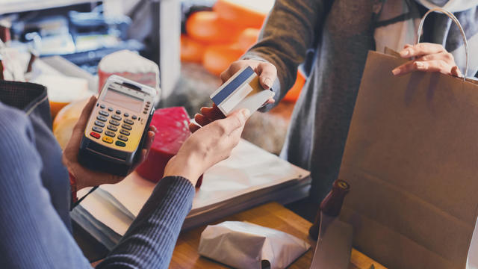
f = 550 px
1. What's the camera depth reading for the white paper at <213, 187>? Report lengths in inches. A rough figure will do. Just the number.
41
